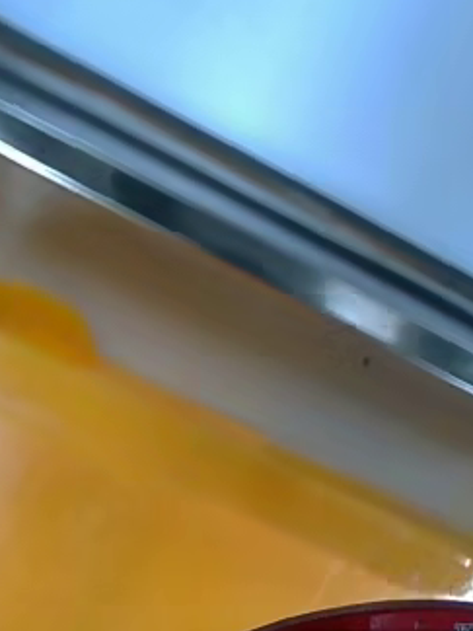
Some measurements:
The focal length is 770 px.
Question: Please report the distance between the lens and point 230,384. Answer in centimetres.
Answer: 23.4 cm

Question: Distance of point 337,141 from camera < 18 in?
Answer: yes

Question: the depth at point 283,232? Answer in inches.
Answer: 8.5 in

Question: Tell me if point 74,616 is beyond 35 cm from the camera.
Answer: no

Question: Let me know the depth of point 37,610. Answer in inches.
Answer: 9.7 in

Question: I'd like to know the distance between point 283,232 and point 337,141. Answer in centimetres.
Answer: 3.0 cm

